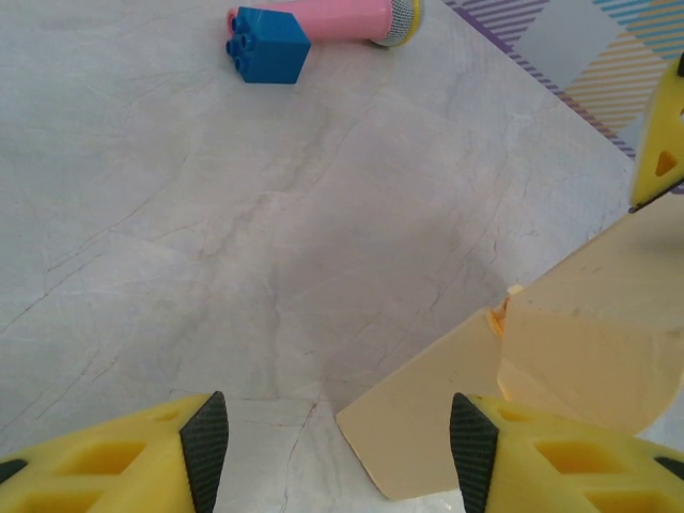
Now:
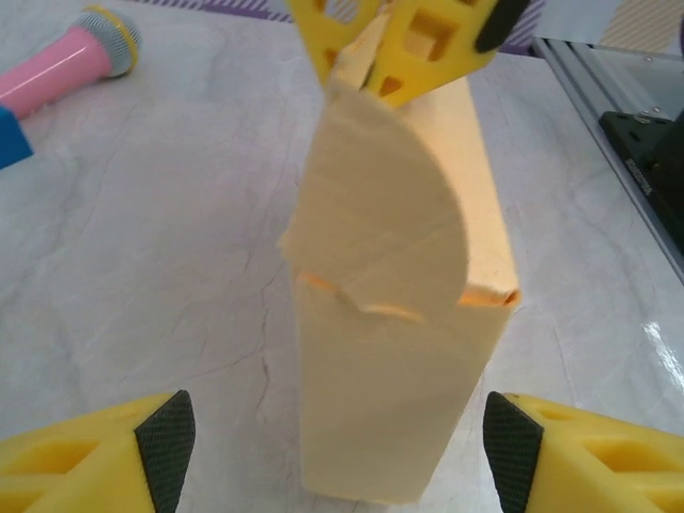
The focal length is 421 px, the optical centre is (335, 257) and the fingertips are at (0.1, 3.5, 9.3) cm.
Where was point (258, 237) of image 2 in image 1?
[449, 283]
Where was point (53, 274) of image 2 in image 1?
[281, 213]
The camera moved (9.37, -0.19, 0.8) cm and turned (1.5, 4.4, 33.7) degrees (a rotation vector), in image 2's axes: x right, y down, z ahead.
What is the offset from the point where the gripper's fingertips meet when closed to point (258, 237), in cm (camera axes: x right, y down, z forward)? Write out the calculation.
In image 1: (449, 283)
Lens distortion: small
Corrected for the turn = (449, 283) rotated by (-1.5, -4.4, -33.7) degrees = (415, 236)
Disparity in x = 415 - 258 = 157 px
Pixels from centre = 415 - 335 = 80 px
Depth = (focal length * move right - pixels from centre * move ahead) / disparity = (421 * 9.37 - 80 * 0.8) / 157 = (3944.77 - 64) / 157 = 3880.77 / 157 = 24.7 cm
Right of the camera = (x - centre x) * depth / focal length = (258 - 335) * 24.7 / 421 = -4.5 cm
Down from the camera = (y - centre y) * depth / focal length = (237 - 257) * 24.7 / 421 = -1.2 cm
From the fingertips = (right, down, depth) - fingertips = (-4.5, -1.2, 24.7) - (0.1, 3.5, 9.3) = (-4.6, -4.7, 15.4) cm
Between the fingers? no
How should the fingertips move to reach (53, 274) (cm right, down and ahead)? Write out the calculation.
In image 1: (281, 213)
Lens distortion: small
Corrected for the turn = (281, 213) rotated by (-1.5, -4.4, -33.7) degrees = (237, 270)
Disparity in x = 237 - 53 = 184 px
Pixels from centre = 237 - 335 = -98 px
Depth = (focal length * move right - pixels from centre * move ahead) / disparity = (421 * 9.37 - (-98) * 0.8) / 184 = (3944.77 - (-78.4)) / 184 = 4023.17 / 184 = 21.9 cm
Right of the camera: about -14.9 cm
Down from the camera: about 0.9 cm
From the fingertips = (right, down, depth) - fingertips = (-14.9, 0.9, 21.9) - (0.1, 3.5, 9.3) = (-15.0, -2.6, 12.6) cm
Between the fingers? no
